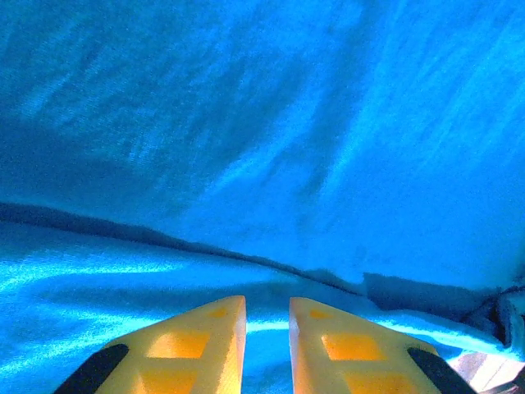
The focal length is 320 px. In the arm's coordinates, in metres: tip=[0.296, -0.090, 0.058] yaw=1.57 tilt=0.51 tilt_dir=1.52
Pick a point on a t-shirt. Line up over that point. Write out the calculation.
T-shirt: at (247, 123)
Spot straight below the gripper: (213, 236)
Gap right in the picture ≈ 0.016 m
Gap up in the picture ≈ 0.043 m
Picture right, in the arm's axes = (cos(yaw), sin(yaw)) = (cos(1.57), sin(1.57)) = (0.001, 1.000)
Picture up, in the arm's axes = (-sin(yaw), cos(yaw)) = (-1.000, 0.001)
Move = gap right · picture right + gap up · picture up = 0.016 · (0.001, 1.000) + 0.043 · (-1.000, 0.001) = (-0.043, 0.016) m
Goal = tip + move = (0.296, -0.090) + (-0.043, 0.016) = (0.253, -0.074) m
Distance to move = √((-0.043)² + 0.016²) = 0.046 m
Lined up already (within 0.02 m)? 0.046 ≥ 0.02, so no
